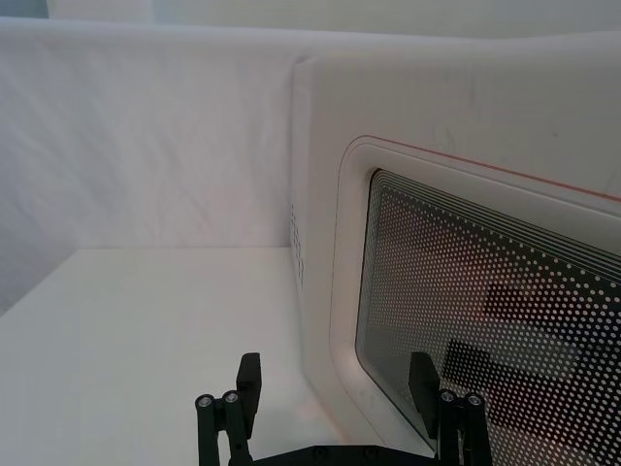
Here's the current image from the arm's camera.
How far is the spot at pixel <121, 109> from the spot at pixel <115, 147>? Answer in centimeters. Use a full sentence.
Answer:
In the real scene, the spot at pixel <121, 109> and the spot at pixel <115, 147> are separated by 5.0 centimeters, point to point.
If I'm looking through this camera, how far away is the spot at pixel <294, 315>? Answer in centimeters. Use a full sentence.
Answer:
Seen from the camera, the spot at pixel <294, 315> lies at a depth of 43.2 centimeters.
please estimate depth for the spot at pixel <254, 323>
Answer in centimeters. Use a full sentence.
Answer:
The distance from the camera to the spot at pixel <254, 323> is 41.4 centimeters.
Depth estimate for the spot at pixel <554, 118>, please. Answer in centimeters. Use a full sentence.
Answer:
Along the camera's viewing axis, the spot at pixel <554, 118> is 10.2 centimeters out.
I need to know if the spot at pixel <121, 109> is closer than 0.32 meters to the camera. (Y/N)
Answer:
N
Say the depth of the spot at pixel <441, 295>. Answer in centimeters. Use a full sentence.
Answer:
From the viewpoint of this photo, the spot at pixel <441, 295> is 17.0 centimeters away.
